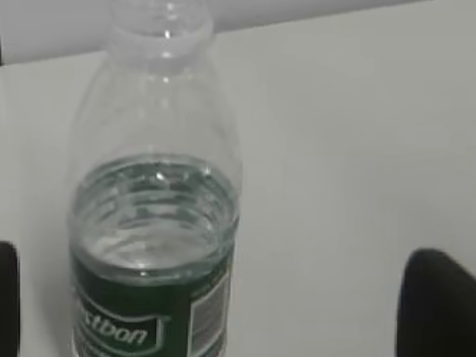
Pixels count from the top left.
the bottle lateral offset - 0.018 m left.
